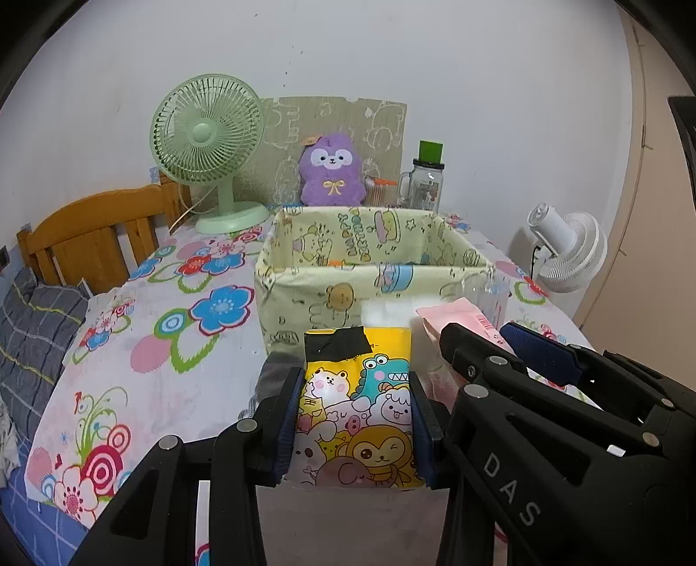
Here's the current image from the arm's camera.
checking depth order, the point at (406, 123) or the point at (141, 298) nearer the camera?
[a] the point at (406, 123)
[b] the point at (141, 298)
b
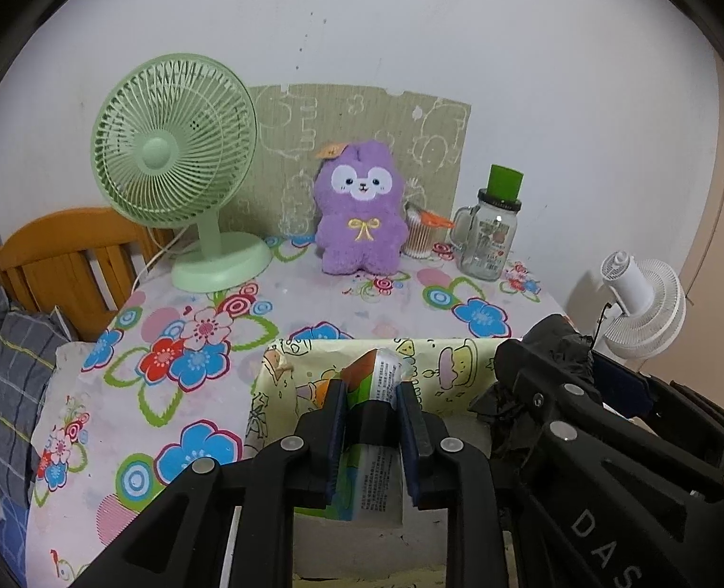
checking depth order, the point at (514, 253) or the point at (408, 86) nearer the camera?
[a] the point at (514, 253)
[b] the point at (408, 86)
b
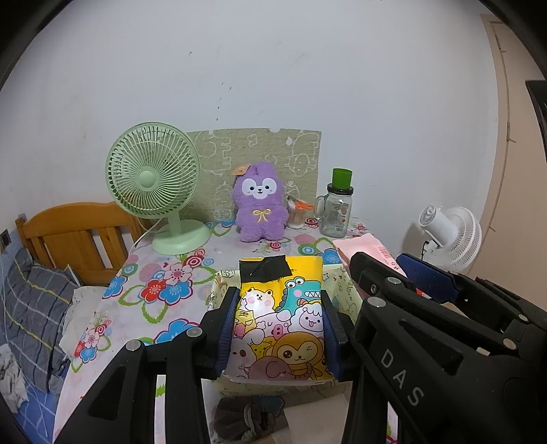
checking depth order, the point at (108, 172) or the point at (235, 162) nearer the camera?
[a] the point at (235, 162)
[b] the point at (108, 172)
b
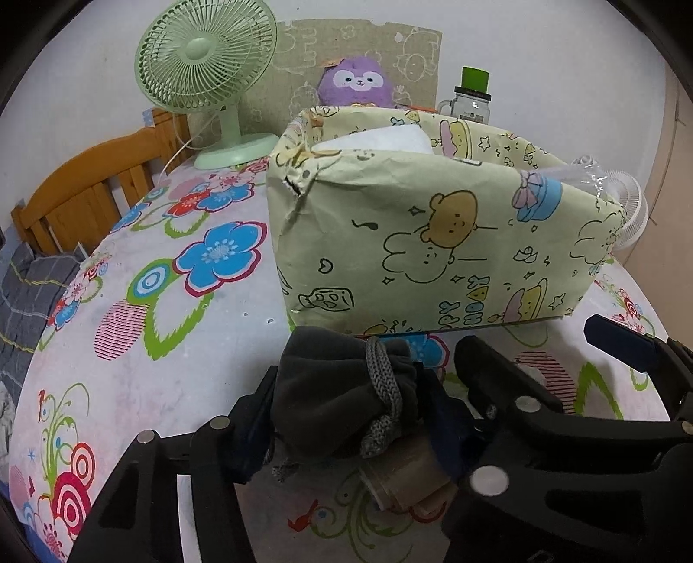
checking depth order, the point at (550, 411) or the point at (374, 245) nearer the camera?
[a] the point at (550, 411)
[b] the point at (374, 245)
a
